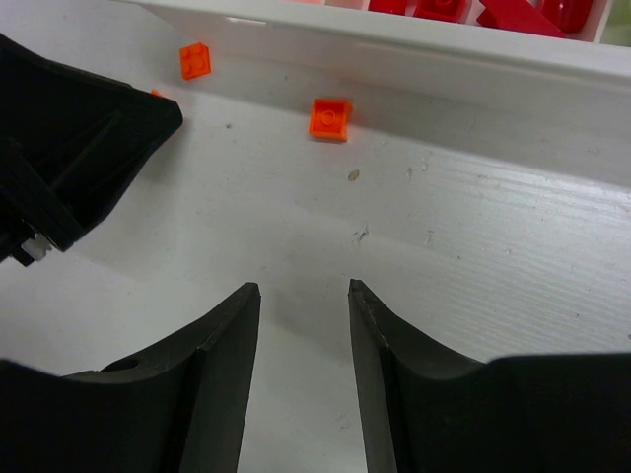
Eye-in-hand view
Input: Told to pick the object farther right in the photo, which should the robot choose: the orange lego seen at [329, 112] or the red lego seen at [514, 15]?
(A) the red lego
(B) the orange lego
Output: A
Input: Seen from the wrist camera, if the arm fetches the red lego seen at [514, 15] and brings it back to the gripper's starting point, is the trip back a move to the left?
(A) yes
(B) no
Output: A
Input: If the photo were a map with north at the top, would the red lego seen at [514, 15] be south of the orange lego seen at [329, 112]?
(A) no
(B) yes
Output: A
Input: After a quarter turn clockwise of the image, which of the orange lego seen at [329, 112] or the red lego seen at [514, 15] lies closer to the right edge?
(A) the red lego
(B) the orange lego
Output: A
